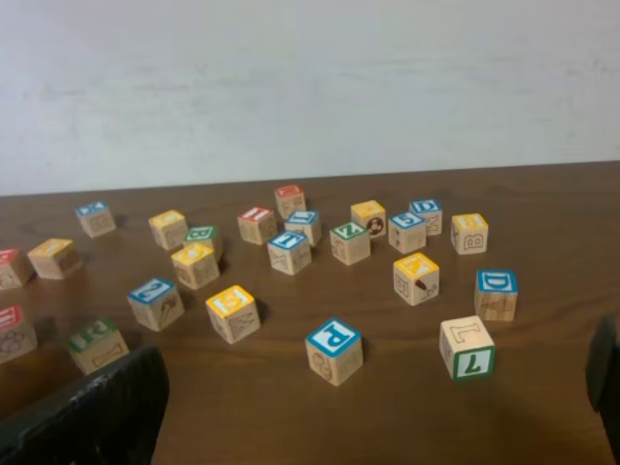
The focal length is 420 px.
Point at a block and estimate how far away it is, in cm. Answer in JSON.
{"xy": [333, 341], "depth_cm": 29.5}
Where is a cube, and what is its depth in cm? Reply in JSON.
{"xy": [465, 342], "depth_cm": 29.0}
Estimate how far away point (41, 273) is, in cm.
42.7
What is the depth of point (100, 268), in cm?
44.3
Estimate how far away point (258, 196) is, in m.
0.577
